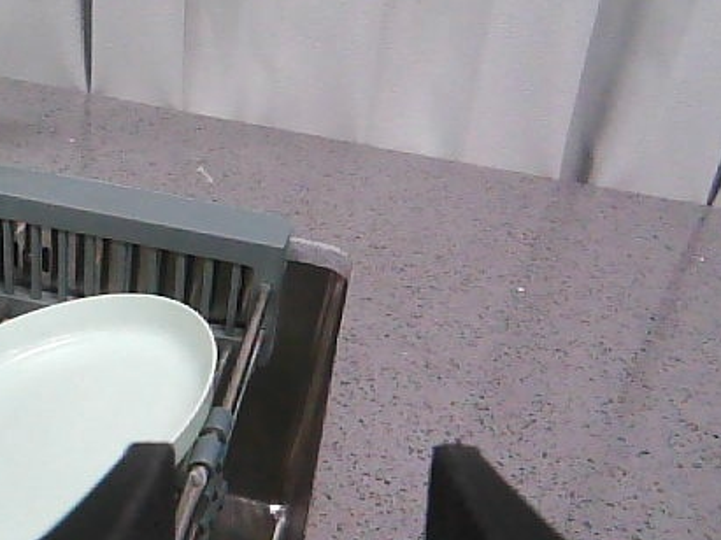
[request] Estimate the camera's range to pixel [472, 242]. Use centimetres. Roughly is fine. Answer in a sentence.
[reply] From the lens, pixel [472, 242] is about 55 centimetres away.
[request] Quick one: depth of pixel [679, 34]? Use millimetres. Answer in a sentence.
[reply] The range from the camera to pixel [679, 34] is 615 millimetres.
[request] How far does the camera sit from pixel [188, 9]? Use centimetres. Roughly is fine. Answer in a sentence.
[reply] Measured from the camera, pixel [188, 9] is 64 centimetres away.
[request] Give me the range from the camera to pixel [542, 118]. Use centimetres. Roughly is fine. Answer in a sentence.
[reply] Looking through the camera, pixel [542, 118] is about 65 centimetres away.
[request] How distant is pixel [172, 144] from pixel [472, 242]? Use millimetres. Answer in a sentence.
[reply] The estimated distance from pixel [172, 144] to pixel [472, 242] is 224 millimetres.
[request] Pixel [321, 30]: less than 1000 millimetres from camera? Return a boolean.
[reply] True
